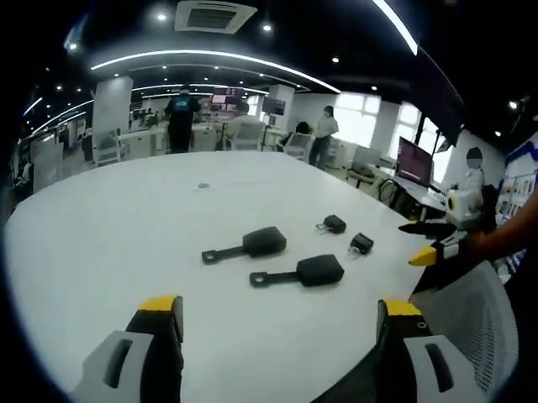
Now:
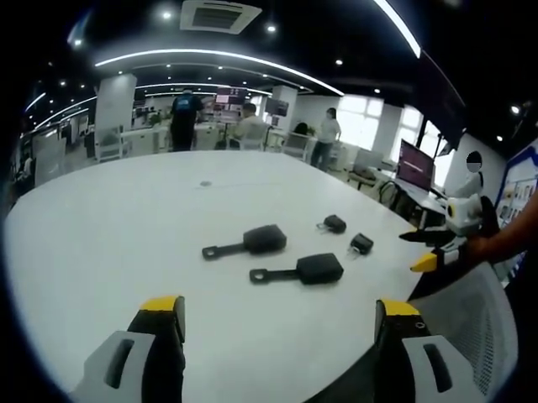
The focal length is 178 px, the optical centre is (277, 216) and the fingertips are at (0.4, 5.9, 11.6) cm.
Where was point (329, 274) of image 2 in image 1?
[330, 275]
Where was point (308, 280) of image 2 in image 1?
[308, 282]
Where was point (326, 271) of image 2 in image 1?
[326, 273]
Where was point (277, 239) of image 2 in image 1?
[277, 242]
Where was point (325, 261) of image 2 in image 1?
[325, 262]
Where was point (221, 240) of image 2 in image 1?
[220, 243]
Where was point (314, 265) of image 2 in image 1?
[315, 267]
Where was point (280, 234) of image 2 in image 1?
[279, 236]
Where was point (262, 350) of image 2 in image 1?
[261, 351]
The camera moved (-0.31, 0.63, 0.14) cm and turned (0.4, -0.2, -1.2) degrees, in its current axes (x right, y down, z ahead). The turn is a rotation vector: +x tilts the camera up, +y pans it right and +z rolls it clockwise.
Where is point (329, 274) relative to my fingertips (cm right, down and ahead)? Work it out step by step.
Same point in image 1: (330, 275)
Lens distortion: small
Corrected for the turn = (330, 275) rotated by (-0.4, 0.2, 1.2) degrees = (330, 278)
Parallax in y = 278 - 274 = 4 px, too small to triangulate
Depth ≈ 27.6 cm
Right of the camera ≈ 8.8 cm
Down from the camera ≈ 9.6 cm
Offset = (right, down, depth) - fingertips = (8.8, 9.6, 27.6) - (0.4, 5.9, 11.6) = (8.4, 3.7, 16.0) cm
If I closed now, would that point be between the fingertips? no
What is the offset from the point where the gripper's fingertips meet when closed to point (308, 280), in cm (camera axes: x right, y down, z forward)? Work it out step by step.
Same point in image 1: (308, 282)
Lens distortion: small
Corrected for the turn = (308, 282) rotated by (-0.4, 0.2, 1.2) degrees = (307, 284)
Parallax in y = 284 - 280 = 4 px, too small to triangulate
Depth ≈ 27.2 cm
Right of the camera ≈ 5.0 cm
Down from the camera ≈ 10.4 cm
Offset = (right, down, depth) - fingertips = (5.0, 10.4, 27.2) - (0.4, 5.9, 11.6) = (4.6, 4.5, 15.6) cm
If I closed now, would that point be between the fingertips? no
